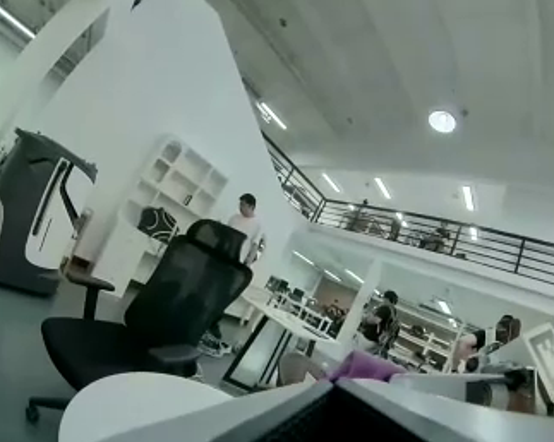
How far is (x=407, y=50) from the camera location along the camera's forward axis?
4.322m

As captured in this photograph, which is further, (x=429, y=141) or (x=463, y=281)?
(x=429, y=141)

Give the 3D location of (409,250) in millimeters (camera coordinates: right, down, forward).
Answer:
(2564, 552, 4603)

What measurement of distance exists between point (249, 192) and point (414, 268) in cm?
333.9

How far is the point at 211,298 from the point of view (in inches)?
48.54

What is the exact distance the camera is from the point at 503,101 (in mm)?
3672

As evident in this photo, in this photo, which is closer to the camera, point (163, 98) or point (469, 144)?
point (163, 98)

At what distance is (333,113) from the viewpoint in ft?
22.839

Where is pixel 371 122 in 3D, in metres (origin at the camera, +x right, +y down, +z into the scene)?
(2.397, -2.679, 6.448)

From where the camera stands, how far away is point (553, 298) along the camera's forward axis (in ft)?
8.016

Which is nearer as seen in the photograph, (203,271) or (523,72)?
(203,271)

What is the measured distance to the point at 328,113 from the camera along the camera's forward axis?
7.063 meters

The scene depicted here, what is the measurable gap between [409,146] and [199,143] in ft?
16.532

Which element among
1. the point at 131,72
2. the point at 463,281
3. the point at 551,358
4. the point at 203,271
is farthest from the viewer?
the point at 463,281

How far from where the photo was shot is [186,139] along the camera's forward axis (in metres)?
3.347

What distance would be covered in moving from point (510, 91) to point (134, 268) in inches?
256.85

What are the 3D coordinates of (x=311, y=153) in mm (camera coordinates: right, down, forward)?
(1092, -2269, 8553)

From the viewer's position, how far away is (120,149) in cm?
290.8

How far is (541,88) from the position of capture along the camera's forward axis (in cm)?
286.0

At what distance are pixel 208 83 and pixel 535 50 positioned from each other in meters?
4.958

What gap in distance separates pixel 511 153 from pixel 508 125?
57.9 cm

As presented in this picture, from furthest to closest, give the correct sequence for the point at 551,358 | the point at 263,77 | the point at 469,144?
the point at 263,77
the point at 469,144
the point at 551,358

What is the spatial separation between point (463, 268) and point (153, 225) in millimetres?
4654
